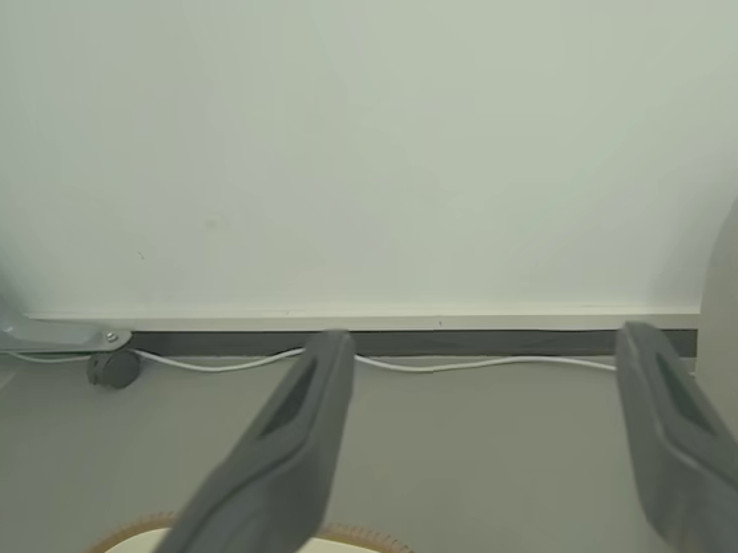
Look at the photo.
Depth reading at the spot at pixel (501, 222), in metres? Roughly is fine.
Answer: 0.72
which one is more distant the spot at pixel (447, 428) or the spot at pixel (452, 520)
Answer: spot at pixel (447, 428)
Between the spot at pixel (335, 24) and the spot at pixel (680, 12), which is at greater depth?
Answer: spot at pixel (335, 24)
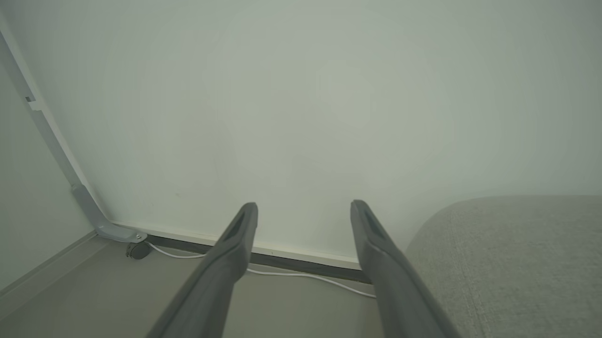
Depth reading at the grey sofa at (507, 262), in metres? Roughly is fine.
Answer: 0.17
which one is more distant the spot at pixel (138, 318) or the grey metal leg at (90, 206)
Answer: grey metal leg at (90, 206)
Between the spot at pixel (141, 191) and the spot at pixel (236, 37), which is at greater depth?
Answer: spot at pixel (141, 191)
